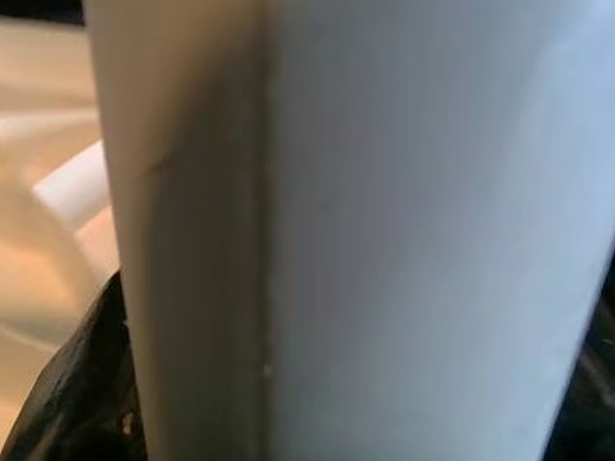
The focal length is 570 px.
**how far away is the point at (601, 386) from the camera in this shot**
Approximately 6.3 centimetres.

**Give the depth of the point at (123, 334) relative to the camera.**
About 6.5 centimetres.

**Depth to the point at (313, 91), please.**
Estimated at 4.7 centimetres.

**depth of the point at (350, 46)**
Roughly 4.6 centimetres from the viewpoint.

**quick q: the point at (252, 178) under 7.6 centimetres from the cam? (yes/no)**
Yes.

**The point at (104, 377) is how far from the camera?**
Depth: 6.2 centimetres.

**Report the depth value at the point at (122, 451).**
Looks like 5.9 centimetres.

**how far apart the point at (313, 91) and the point at (122, 451)**
Best guess: 4.2 centimetres.

